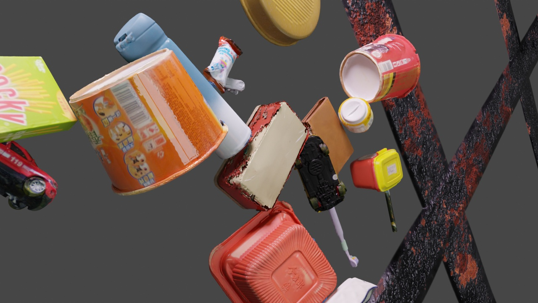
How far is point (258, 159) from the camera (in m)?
0.569
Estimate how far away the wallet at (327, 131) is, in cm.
74.8
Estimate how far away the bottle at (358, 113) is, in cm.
78.0
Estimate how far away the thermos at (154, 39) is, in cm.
52.8
